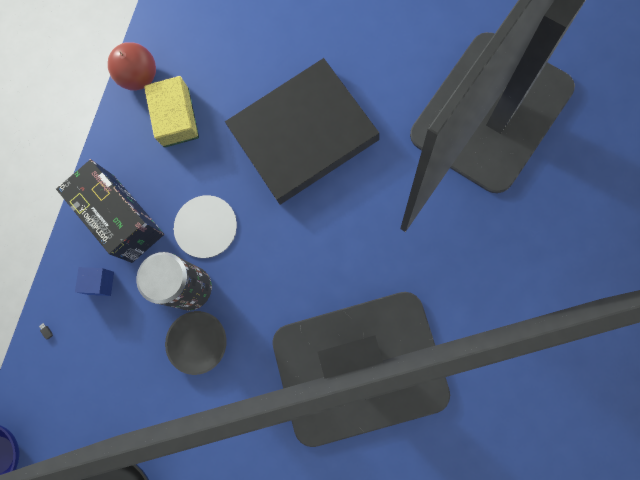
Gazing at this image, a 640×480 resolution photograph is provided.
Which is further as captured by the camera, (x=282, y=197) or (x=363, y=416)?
(x=282, y=197)

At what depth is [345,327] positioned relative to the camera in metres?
0.763

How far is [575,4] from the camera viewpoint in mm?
542

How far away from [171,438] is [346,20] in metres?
0.758

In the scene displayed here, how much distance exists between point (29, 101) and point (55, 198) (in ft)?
1.147

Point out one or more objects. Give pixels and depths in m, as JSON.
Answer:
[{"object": "coaster", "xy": [205, 226], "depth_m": 0.817}, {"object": "can", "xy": [173, 282], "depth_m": 0.682}]

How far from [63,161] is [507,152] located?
141.0 cm

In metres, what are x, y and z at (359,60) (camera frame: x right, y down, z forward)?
(0.062, -0.283, 0.855)

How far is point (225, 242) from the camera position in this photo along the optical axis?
809 mm

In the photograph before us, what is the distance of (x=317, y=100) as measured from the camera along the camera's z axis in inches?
32.12

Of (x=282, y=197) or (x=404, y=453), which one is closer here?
(x=404, y=453)

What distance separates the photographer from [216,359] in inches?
30.23

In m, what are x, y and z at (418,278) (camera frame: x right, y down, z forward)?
(0.142, 0.055, 0.779)

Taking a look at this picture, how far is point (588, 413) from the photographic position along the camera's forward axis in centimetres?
72.4

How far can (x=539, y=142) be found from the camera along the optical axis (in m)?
0.795

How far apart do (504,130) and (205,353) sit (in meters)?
0.546

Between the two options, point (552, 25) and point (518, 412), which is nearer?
point (552, 25)

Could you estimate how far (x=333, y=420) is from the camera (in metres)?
0.740
